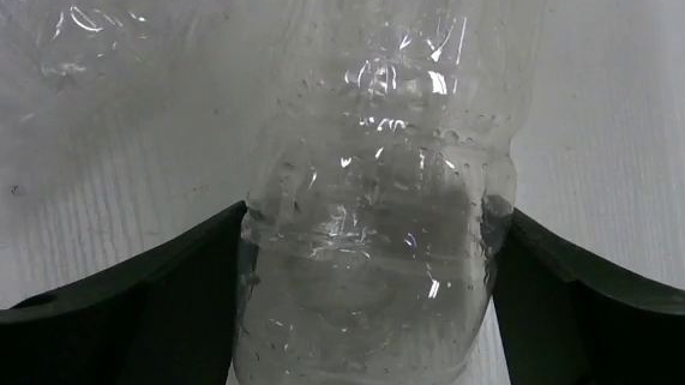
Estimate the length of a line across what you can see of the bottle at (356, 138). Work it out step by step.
Physical span ≈ 8.3 cm
Endpoints: (263, 129), (507, 153)
Span in pixels = √((507 − 263)² + (153 − 129)²) = 245 px
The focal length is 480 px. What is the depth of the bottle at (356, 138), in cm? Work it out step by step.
Distance from the camera = focal length × physical span ÷ span in pixels = 480 × 8.3 ÷ 245 = 16.3 cm
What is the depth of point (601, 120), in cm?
16.9
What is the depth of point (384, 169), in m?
0.159
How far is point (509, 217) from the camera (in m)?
0.124
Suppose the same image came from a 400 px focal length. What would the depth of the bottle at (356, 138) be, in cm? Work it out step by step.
Distance from the camera = focal length × physical span ÷ span in pixels = 400 × 8.3 ÷ 245 = 13.6 cm
